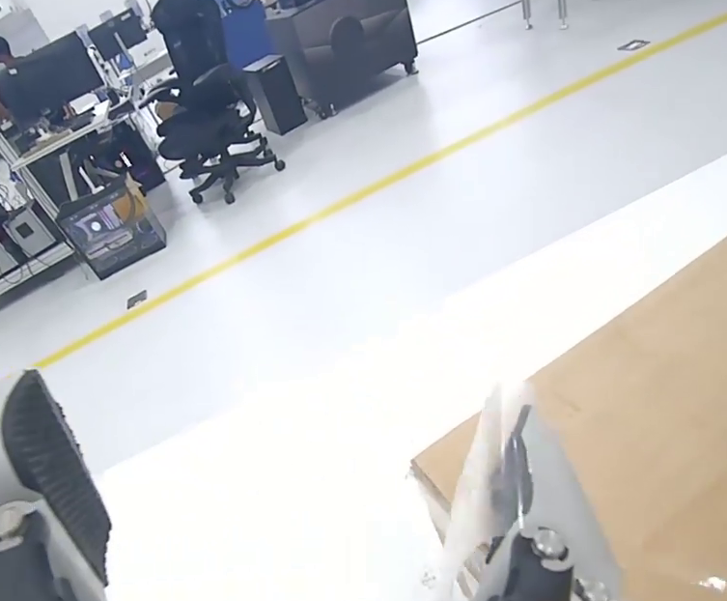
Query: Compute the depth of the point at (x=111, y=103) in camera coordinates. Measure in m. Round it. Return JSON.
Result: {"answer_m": 3.3}
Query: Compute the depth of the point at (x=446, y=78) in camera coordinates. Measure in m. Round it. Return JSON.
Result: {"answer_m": 3.4}
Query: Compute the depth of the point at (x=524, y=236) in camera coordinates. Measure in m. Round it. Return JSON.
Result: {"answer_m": 1.7}
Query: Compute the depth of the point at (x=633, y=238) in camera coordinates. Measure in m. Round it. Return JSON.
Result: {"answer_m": 0.6}
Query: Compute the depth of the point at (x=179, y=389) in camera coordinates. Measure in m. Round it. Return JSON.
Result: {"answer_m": 1.6}
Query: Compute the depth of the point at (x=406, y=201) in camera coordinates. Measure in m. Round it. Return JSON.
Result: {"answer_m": 2.2}
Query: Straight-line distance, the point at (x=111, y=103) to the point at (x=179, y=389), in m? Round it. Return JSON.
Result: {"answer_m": 2.7}
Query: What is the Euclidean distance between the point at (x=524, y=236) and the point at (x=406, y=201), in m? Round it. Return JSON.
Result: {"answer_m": 0.6}
